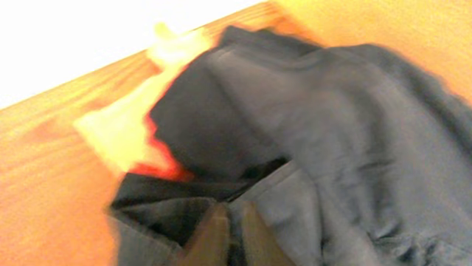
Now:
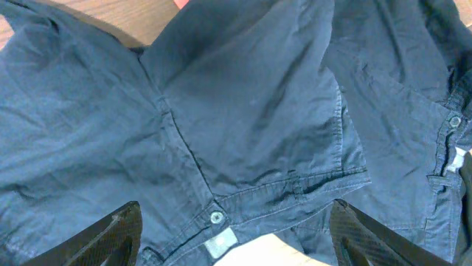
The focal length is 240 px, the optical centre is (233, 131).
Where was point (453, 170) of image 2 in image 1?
out of view
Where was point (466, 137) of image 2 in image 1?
out of view
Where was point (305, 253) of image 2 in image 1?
out of view
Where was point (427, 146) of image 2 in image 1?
out of view
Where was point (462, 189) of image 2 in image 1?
out of view
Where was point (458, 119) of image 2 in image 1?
out of view
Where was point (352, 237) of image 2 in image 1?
on the gripper
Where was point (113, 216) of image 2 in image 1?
on the gripper
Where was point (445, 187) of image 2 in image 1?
out of view
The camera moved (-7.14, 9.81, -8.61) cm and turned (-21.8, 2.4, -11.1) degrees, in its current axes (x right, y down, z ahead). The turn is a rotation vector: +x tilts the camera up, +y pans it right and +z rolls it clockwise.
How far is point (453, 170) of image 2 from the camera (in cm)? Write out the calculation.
Match in image 1: out of view, so can't triangulate
Estimated depth ≈ 36.3 cm
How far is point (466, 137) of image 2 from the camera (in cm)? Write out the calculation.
Match in image 1: out of view, so can't triangulate
Estimated depth ≈ 36.6 cm
